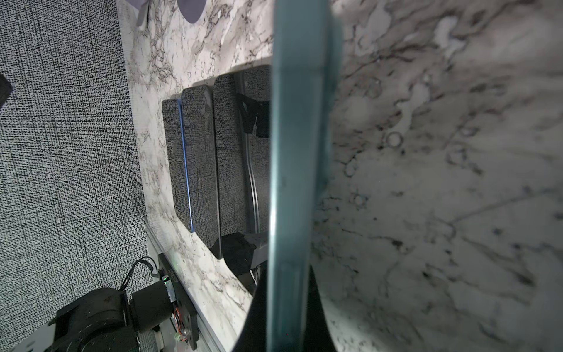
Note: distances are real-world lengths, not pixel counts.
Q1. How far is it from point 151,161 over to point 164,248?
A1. 0.17 metres

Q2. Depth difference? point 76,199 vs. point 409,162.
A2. 0.44 metres

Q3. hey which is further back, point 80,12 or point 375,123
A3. point 80,12

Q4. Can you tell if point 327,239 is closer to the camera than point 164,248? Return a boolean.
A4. true

